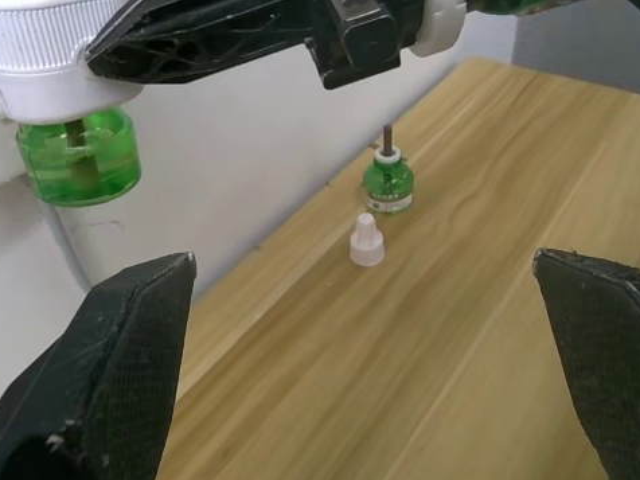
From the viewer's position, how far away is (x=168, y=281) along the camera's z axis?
3.50 inches

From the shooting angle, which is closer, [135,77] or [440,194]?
[135,77]

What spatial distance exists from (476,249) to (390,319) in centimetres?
10.4

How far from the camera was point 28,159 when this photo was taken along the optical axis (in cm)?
20.1

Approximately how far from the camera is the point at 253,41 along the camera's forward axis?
16.2cm

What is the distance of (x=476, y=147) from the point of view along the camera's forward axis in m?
0.548

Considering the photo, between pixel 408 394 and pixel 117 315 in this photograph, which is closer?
pixel 117 315

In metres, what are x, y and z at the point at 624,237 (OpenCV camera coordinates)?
(0.260, -0.002, 0.441)

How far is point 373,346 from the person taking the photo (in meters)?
0.388

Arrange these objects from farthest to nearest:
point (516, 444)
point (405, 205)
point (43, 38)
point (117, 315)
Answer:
point (405, 205) > point (516, 444) > point (43, 38) > point (117, 315)

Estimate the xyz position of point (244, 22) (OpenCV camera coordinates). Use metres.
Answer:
(-0.023, -0.066, 0.156)

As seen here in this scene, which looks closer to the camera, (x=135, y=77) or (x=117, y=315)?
(x=117, y=315)

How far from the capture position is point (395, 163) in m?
0.462

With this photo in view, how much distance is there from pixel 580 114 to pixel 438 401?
395 mm

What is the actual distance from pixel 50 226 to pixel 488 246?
0.333 metres

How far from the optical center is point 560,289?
9.5 cm

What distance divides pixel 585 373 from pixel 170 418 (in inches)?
2.69

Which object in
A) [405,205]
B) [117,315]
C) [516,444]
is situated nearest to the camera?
[117,315]

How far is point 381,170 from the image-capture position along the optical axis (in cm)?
47.0

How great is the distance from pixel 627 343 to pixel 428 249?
1.249ft

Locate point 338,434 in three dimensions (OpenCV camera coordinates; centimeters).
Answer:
(1.2, 12.6, 34.3)

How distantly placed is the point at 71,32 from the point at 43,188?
7.4cm

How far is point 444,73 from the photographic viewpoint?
0.646 meters
